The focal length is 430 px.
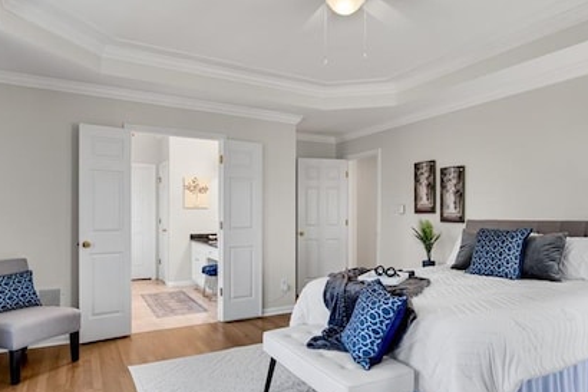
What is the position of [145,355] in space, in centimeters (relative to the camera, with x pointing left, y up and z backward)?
(132, -144, -394)

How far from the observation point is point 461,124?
15.6ft

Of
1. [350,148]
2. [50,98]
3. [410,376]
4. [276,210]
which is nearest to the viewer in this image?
[410,376]

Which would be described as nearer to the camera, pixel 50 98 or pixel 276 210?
pixel 50 98

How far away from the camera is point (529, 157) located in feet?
13.1

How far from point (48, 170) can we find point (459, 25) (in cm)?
392

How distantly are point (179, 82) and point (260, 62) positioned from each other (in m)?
0.82

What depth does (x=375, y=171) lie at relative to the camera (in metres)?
7.83

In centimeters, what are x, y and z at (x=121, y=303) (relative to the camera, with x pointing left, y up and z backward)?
(174, -110, -450)

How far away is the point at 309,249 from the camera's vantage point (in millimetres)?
6294

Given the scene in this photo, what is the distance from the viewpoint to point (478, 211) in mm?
4519

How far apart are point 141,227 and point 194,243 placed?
1423mm

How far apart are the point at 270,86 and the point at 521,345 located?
3.67 m

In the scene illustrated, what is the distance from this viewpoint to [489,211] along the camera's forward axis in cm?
439

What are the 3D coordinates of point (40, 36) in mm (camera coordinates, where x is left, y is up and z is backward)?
(1883, 1187, -3454)

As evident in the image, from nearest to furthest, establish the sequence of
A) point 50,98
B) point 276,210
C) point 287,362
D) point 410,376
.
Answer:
1. point 410,376
2. point 287,362
3. point 50,98
4. point 276,210

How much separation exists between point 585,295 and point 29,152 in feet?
15.6

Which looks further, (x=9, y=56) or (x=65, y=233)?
(x=65, y=233)

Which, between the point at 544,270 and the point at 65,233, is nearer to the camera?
the point at 544,270

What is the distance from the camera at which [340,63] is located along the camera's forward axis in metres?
4.32

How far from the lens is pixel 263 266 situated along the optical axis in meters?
5.41

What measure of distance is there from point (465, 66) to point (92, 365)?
4.26 m

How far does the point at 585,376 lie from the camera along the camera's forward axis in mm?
2532
